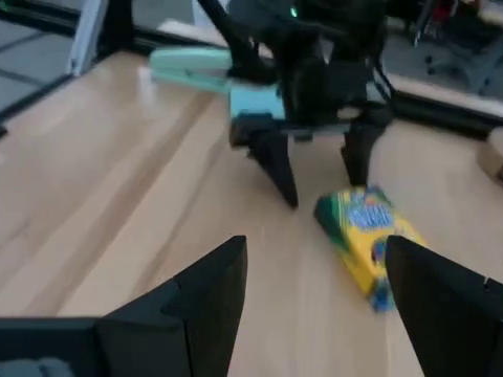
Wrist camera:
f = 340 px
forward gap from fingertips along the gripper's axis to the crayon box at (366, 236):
167 mm
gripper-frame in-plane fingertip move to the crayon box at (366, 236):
61 mm right, 85 mm down
